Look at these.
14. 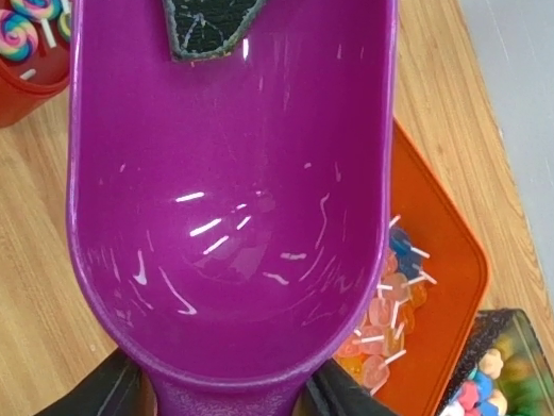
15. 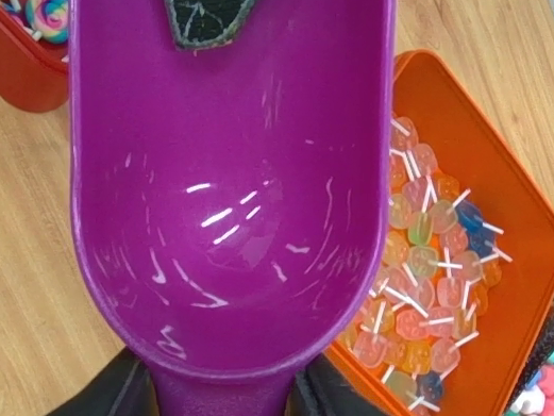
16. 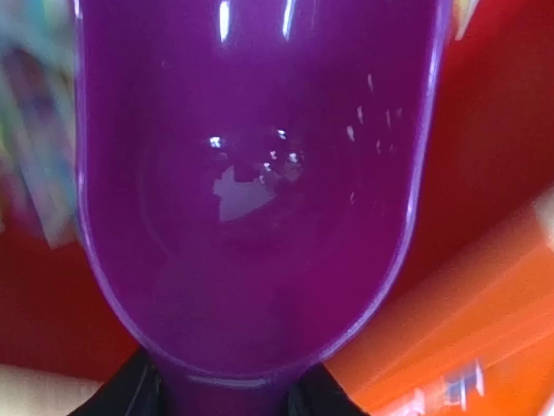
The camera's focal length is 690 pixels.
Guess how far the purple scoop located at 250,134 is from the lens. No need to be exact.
112 mm
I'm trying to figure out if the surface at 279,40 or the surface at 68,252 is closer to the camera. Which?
the surface at 279,40
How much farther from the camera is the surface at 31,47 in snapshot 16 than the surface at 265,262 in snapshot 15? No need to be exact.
33 mm
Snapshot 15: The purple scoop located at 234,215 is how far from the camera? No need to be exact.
130 mm
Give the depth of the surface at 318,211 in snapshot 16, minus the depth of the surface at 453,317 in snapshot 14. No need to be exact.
-381 mm
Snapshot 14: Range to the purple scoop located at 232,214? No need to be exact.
130 mm
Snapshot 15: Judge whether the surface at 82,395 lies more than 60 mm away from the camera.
yes
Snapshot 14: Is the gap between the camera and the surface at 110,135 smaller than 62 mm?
no
